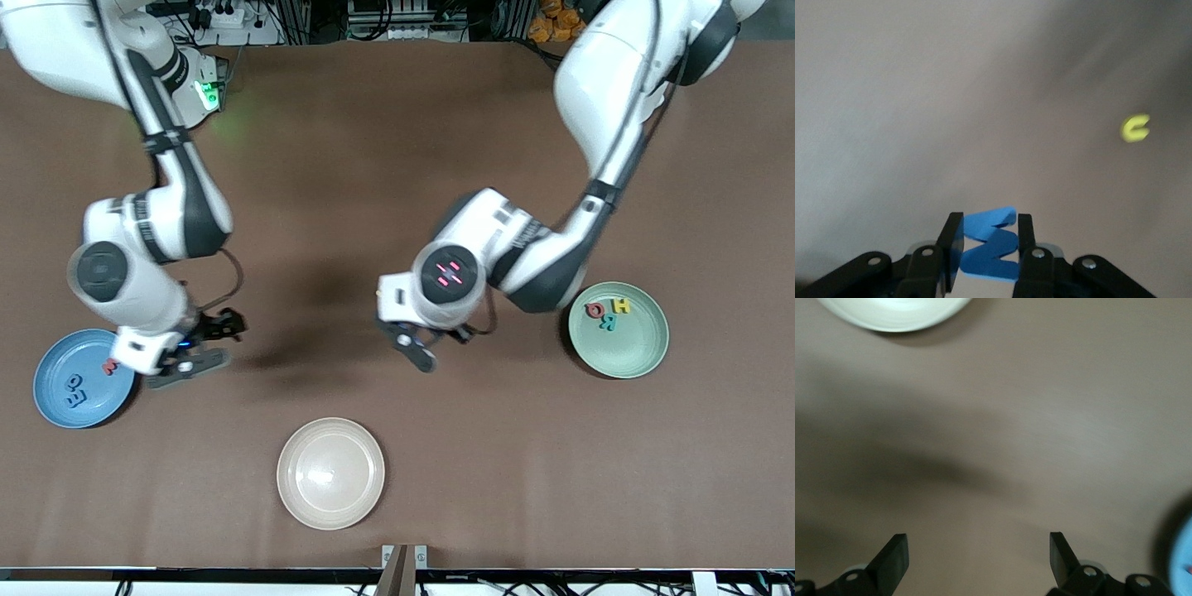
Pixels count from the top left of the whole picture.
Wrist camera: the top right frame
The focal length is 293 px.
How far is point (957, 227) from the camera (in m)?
0.144
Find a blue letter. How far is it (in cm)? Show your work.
Location: (989, 244)
Opposite edges: (989, 210), (989, 277)
Apparent size = 277 - 210 = 67 px
Physical size ≈ 3.5 cm
Depth = focal length × physical size / apparent size = 293 × 3.5 / 67 = 15.3 cm
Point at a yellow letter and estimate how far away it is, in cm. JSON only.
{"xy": [1134, 127], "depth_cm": 29.7}
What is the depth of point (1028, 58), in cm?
27.0
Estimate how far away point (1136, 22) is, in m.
0.272
